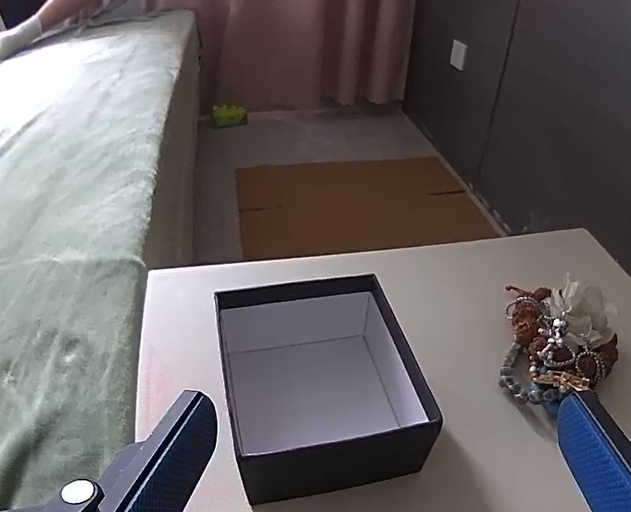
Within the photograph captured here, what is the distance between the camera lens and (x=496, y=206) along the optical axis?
1204 mm

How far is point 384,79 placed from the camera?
5.412 feet

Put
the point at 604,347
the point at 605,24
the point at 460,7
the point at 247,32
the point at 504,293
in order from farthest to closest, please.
the point at 247,32, the point at 460,7, the point at 605,24, the point at 504,293, the point at 604,347

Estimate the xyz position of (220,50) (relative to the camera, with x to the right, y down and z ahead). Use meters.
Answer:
(-0.354, -0.722, 1.512)

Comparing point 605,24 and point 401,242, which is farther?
point 401,242

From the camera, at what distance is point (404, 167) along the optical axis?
1.44 m

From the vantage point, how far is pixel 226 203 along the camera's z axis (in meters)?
1.25

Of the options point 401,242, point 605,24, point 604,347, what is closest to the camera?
point 604,347

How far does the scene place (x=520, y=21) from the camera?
38.10 inches

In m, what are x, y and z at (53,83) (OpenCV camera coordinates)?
(-0.555, -0.353, 0.808)

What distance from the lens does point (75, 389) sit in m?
0.28

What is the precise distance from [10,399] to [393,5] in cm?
162.3

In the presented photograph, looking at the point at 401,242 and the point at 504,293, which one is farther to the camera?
the point at 401,242

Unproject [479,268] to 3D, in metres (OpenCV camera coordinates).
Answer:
(0.142, 0.011, 0.385)

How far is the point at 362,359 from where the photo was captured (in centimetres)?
30.6

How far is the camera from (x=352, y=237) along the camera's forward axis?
3.753 ft

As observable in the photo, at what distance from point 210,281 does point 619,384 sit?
1.069ft

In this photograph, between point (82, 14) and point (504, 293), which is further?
point (82, 14)

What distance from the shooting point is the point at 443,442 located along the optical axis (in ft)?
0.85

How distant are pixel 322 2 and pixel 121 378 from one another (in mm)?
1470

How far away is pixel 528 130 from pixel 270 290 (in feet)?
3.16

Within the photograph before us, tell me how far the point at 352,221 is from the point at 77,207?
0.82 metres

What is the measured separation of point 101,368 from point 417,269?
10.26 inches
